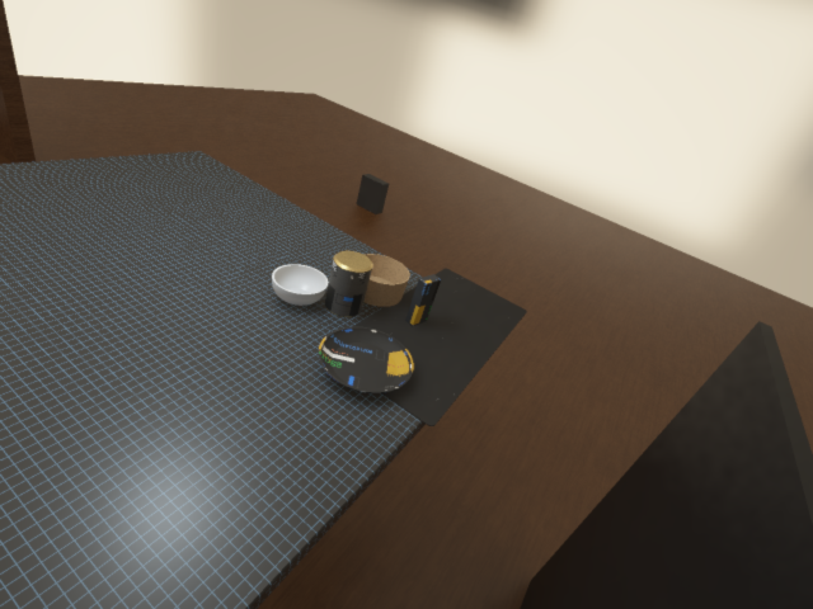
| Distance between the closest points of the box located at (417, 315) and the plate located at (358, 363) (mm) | 86 mm |
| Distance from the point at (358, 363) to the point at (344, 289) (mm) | 146 mm |
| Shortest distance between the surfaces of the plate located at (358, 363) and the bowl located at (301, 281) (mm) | 85 mm |
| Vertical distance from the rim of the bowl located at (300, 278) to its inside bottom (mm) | 41 mm |
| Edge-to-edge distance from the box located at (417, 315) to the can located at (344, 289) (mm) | 90 mm |
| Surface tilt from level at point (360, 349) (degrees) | 1° |
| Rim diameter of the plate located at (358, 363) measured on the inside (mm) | 154 mm |
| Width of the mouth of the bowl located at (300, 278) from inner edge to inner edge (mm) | 97 mm |
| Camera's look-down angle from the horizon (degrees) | 32° |
